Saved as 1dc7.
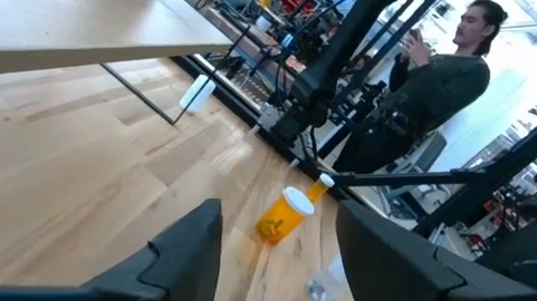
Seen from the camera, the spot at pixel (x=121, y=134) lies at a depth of 41.5 cm.
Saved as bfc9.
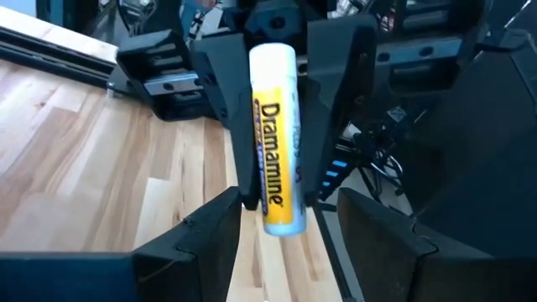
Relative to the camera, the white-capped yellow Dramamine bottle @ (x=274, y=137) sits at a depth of 10.7 cm.
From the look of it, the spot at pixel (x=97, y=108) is 48.5 cm from the camera.
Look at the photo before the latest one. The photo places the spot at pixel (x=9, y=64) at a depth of 13.6 cm.
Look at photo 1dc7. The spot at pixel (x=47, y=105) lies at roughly 36.1 cm from the camera.
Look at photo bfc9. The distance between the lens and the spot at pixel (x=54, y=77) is 49.0 cm.
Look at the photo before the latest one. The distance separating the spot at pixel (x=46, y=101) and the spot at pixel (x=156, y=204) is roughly 15.9 cm.
